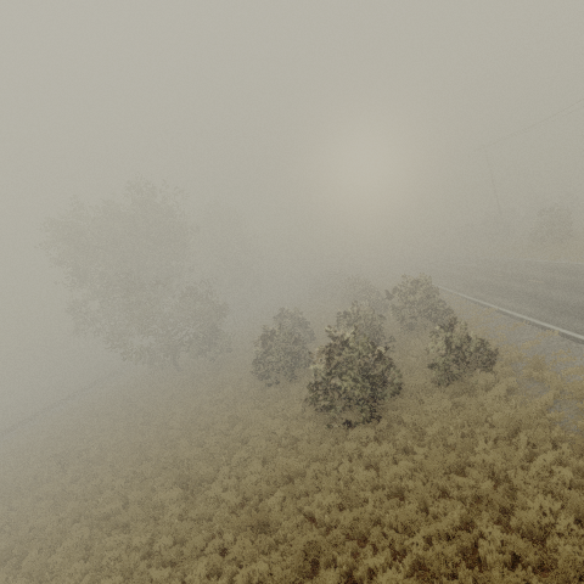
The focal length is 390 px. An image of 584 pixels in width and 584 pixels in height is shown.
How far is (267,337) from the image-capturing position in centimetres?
2275

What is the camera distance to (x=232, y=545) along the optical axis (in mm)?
10580

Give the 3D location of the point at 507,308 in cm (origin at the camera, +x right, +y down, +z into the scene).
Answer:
(1225, 100, 2164)

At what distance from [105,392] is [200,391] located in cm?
1855

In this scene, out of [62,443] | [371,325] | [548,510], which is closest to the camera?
[548,510]

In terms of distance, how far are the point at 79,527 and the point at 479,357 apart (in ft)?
55.3

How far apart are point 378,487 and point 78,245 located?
29882 mm

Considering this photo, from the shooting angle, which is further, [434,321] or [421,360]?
[434,321]

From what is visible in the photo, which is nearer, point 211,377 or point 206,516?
point 206,516

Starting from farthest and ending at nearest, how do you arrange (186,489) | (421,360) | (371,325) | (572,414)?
1. (371,325)
2. (421,360)
3. (186,489)
4. (572,414)

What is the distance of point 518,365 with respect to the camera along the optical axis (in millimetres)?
14827

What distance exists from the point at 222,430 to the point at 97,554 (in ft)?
24.9

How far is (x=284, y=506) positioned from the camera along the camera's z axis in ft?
35.6

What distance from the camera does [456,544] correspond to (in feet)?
25.3

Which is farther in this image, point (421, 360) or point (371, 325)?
point (371, 325)

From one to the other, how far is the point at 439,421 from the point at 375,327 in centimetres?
911

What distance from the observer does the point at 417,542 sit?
8014mm

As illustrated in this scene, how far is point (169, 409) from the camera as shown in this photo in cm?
2727
